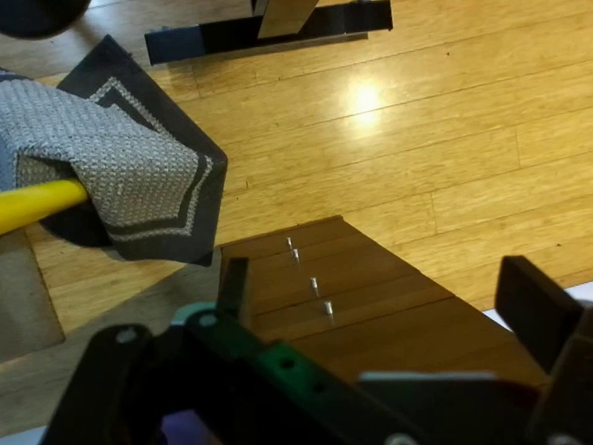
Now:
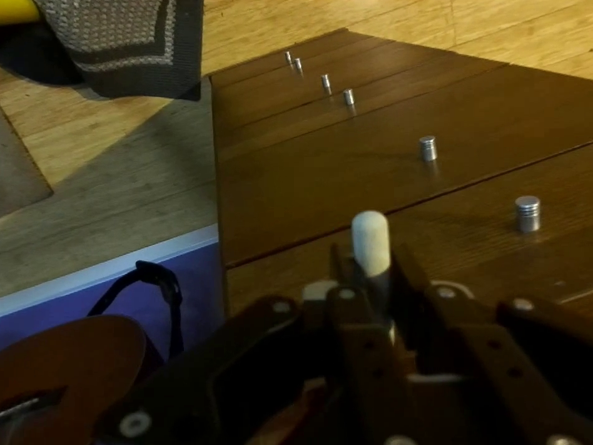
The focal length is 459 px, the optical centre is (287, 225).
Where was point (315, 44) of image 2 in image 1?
[314, 229]
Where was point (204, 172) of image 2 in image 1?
hidden
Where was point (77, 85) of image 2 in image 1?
[106, 247]
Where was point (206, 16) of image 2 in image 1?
[224, 199]
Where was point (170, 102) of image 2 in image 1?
[184, 266]
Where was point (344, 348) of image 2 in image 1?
on the gripper
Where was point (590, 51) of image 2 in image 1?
[557, 245]
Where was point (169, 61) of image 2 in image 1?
[188, 232]
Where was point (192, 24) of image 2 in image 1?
[212, 205]
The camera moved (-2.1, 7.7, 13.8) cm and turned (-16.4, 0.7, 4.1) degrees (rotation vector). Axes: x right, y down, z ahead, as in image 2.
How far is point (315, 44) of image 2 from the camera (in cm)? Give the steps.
In image 1: (314, 229)
Lens distortion: small
Without the rotation = (314, 229) rotated by (16.4, -0.7, -4.1) degrees = (305, 93)
Shift in y = 93 − 44 = 49 px
Pixels from centre = 93 − 225 = -132 px
Depth = (focal length × move down − pixels from centre × move ahead) / shift = (459 × 7.7 − (-132) × 13.8) / 49 = (3534.3 − (-1821.6)) / 49 = 5355.9 / 49 = 109.3 cm
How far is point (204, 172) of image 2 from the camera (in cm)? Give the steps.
In image 1: hidden, so can't triangulate
Depth by eye ≈ 130.1 cm
